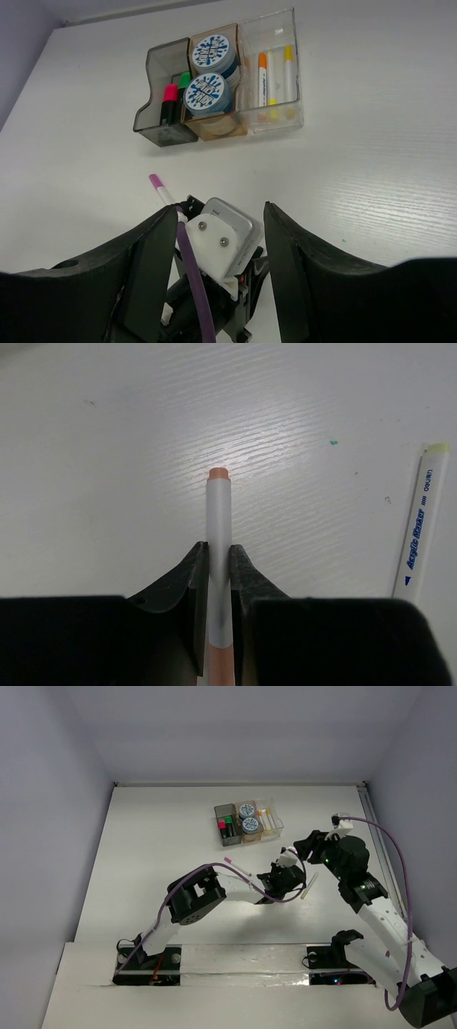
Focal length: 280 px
In this picture, the smoky grey plastic bin at 152,72 is left of the gripper or right? Tell me briefly.
Answer: Going by the photo, left.
Quick one: depth of the pink highlighter at 170,94 (cm)? Round it. Tell me briefly.
Answer: Roughly 48 centimetres from the viewpoint.
Along the viewing direction, how far away is the smoky grey plastic bin at 152,72 (cm)? Round it. Tell me briefly.
Answer: I'd estimate 47 centimetres.
The magenta-capped white pen at 160,189: how far in front of the fingers, along the direction the hand points (cm)? Round it. Tell me briefly.
Answer: About 18 centimetres along the axis.
how far the amber bin at 223,129 from gripper fingers
Report lengths in cm. Round it. Tell me briefly.
Answer: About 27 centimetres straight-line.
